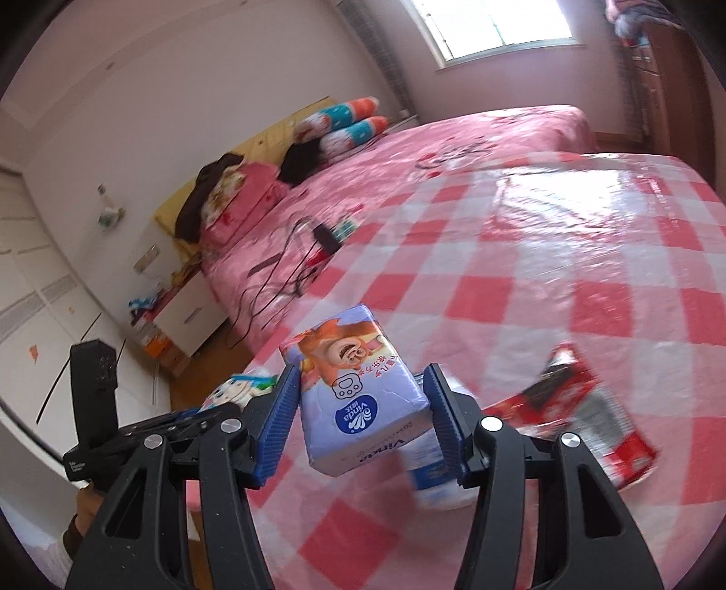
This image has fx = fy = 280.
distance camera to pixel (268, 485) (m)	0.19
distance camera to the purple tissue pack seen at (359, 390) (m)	0.11
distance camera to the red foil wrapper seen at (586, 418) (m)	0.11
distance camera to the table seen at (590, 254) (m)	0.20
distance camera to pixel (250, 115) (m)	1.87
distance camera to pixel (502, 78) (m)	1.65
